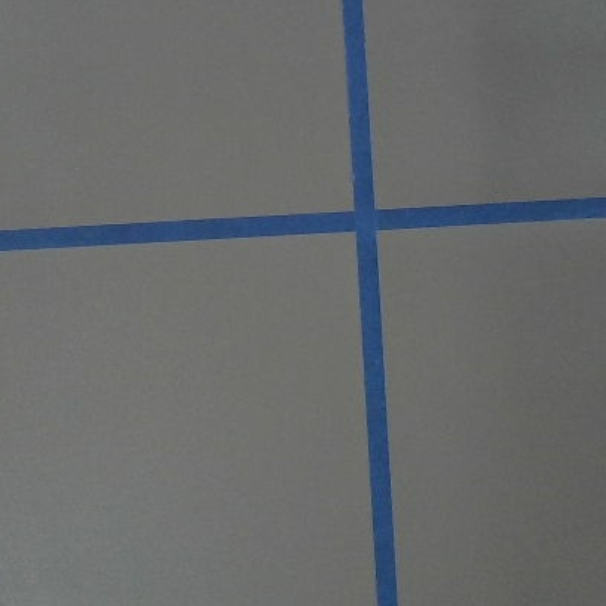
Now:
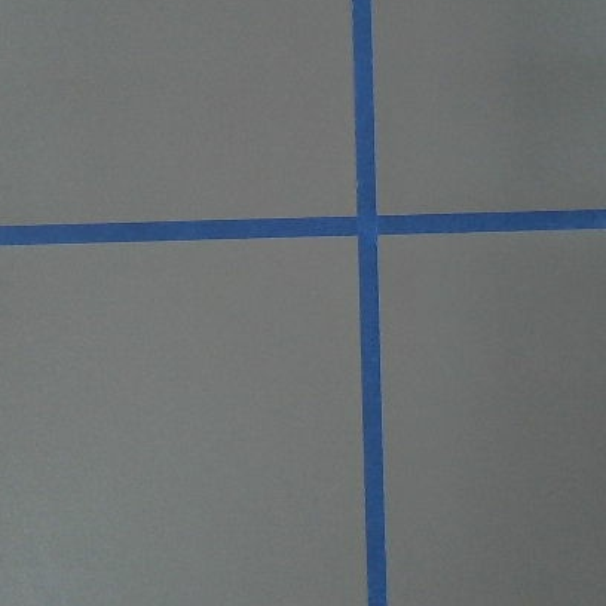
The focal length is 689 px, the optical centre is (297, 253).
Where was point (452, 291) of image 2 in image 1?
[456, 288]
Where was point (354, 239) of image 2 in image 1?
[352, 236]
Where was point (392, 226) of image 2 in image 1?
[392, 220]
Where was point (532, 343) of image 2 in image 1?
[542, 340]
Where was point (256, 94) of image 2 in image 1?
[243, 84]
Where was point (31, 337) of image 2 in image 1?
[12, 350]
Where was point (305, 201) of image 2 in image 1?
[298, 196]
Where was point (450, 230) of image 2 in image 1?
[453, 223]
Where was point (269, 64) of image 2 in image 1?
[256, 52]
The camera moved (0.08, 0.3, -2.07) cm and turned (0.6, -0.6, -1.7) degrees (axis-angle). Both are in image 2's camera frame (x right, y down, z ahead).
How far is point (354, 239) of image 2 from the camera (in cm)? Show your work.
Match in image 1: (352, 236)
Lens distortion: small
Corrected for the turn = (352, 236) rotated by (-0.6, 0.6, 1.7) degrees = (360, 245)
Parallax in x = 360 - 354 = 6 px, too small to triangulate
Estimated depth ≈ 35.7 cm
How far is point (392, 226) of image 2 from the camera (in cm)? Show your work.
Match in image 1: (392, 220)
Lens distortion: small
Corrected for the turn = (392, 220) rotated by (-0.6, 0.6, 1.7) degrees = (400, 230)
Parallax in x = 400 - 392 = 8 px, too small to triangulate
Estimated depth ≈ 35.7 cm
